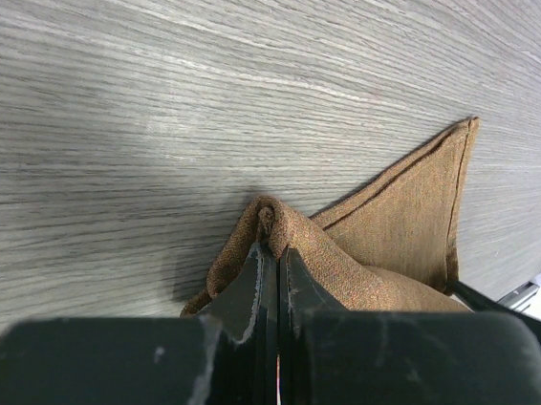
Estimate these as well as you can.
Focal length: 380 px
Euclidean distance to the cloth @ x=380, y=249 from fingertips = 10 cm
